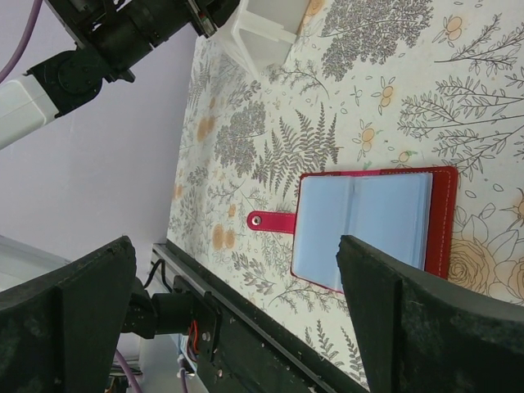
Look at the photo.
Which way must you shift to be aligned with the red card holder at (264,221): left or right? The side of the gripper that the red card holder is on is the right.
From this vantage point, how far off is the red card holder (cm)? From the viewpoint of this photo, the red card holder is 37.4 cm away.
